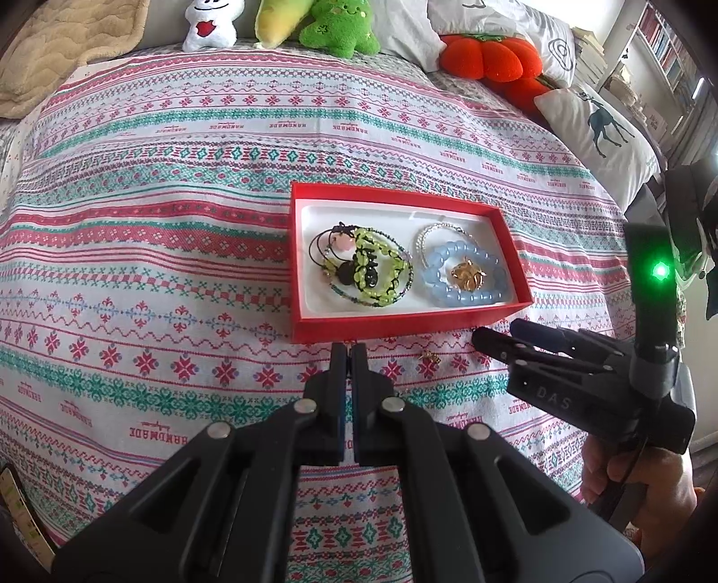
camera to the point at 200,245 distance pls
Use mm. about 188 mm
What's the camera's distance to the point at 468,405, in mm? about 185 mm
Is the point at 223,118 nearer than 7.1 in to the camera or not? no
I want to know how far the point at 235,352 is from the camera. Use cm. about 16.5 cm
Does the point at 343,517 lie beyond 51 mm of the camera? yes
